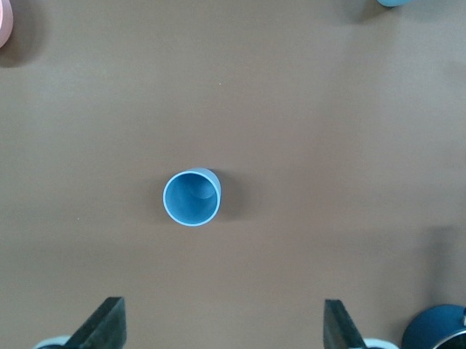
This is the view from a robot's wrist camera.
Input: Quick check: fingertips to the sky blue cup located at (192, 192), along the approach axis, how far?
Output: 0.405 m.
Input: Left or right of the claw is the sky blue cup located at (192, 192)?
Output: Left.
